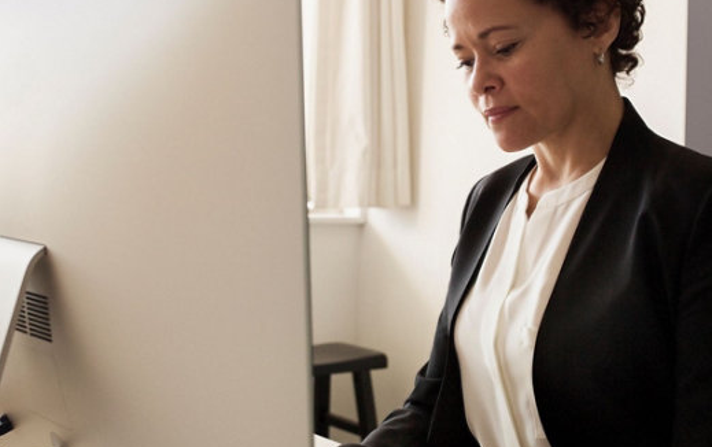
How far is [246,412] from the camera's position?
67 cm

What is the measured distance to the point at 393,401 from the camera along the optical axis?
3.66 metres

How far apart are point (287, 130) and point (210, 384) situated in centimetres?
19

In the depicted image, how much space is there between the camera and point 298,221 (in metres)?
0.61

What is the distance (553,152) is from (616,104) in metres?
0.10

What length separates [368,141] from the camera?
11.4 feet

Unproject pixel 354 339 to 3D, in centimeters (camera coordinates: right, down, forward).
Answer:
(-1, 42, 383)

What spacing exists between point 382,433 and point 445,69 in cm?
215

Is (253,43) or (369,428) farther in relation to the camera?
(369,428)

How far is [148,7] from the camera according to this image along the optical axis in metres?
0.72

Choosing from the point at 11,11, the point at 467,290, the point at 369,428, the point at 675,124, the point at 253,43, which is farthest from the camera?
the point at 369,428

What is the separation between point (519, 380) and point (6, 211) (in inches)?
27.5

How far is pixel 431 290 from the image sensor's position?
11.4ft

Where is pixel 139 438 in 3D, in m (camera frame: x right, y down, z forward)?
(-0.16, 0.16, 0.79)

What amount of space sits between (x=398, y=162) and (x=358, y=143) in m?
0.15

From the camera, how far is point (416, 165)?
3.55 metres

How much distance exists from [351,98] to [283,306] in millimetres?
2891

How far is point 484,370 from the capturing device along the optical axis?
55.1 inches

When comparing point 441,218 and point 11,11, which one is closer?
point 11,11

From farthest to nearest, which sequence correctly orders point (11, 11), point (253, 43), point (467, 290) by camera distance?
point (467, 290)
point (11, 11)
point (253, 43)

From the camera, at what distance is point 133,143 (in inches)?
29.2

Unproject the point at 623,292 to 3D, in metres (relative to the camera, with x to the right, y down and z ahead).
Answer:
(0.31, 0.08, 1.23)

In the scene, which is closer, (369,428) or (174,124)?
(174,124)
